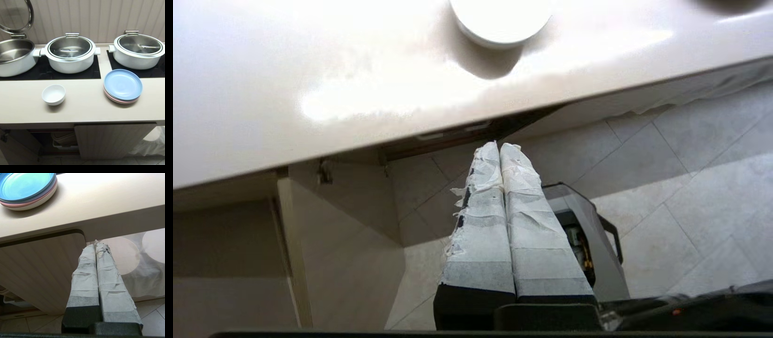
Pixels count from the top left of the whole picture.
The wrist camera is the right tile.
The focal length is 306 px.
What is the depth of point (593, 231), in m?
1.09
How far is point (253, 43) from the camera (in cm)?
35.2
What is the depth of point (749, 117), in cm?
144.0
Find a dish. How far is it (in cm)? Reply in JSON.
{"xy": [501, 18], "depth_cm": 32.4}
